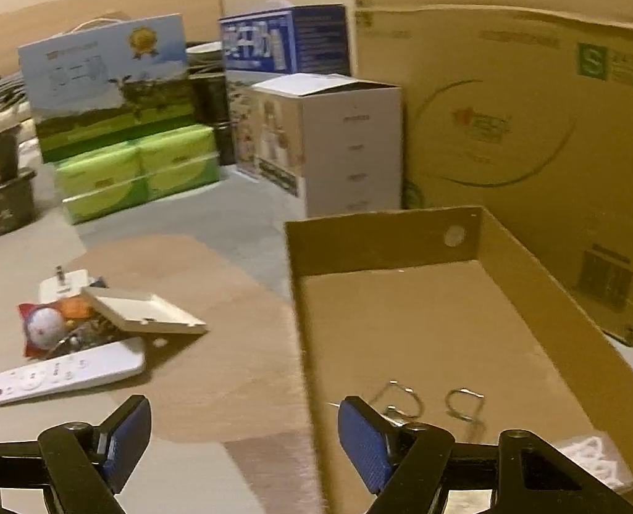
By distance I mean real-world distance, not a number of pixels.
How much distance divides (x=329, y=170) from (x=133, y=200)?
355 mm

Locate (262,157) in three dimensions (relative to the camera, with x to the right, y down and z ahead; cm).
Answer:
(-6.5, -12.3, 56.1)

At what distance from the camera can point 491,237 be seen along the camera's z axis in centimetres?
45.4

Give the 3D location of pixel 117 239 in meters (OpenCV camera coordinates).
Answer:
(-0.267, -0.026, 0.583)

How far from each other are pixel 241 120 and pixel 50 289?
17.03 inches

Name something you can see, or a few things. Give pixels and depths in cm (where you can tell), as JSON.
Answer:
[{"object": "round Doraemon toy", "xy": [44, 326], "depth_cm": 35.6}, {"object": "shallow cardboard tray", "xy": [480, 311], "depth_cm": 41.5}, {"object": "flat beige box", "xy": [147, 313]}, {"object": "white plug adapter", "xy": [61, 287], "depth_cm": 42.1}, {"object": "white remote", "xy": [68, 371], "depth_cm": 32.9}]

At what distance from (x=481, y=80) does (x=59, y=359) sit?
0.467 m

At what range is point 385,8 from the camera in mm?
480

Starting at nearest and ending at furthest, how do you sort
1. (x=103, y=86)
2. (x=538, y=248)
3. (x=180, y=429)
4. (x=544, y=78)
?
1. (x=180, y=429)
2. (x=544, y=78)
3. (x=538, y=248)
4. (x=103, y=86)

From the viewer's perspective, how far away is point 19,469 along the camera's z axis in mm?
70

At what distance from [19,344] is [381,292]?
364 millimetres

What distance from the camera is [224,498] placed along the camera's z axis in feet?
0.828

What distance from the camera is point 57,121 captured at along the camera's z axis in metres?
0.620

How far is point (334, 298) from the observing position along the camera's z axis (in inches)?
17.35

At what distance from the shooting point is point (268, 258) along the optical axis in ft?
1.714

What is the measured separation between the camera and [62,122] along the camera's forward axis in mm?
625

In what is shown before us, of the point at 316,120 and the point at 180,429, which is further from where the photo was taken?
the point at 316,120

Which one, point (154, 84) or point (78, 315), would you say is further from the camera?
point (154, 84)
